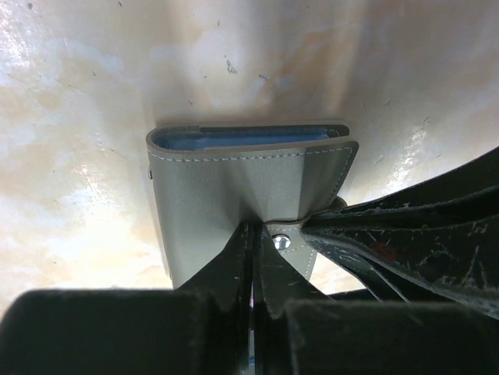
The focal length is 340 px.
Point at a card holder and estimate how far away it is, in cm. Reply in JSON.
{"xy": [238, 172], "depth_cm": 12.0}
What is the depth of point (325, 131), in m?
0.128
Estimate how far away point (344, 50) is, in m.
0.108
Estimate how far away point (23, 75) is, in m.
0.097
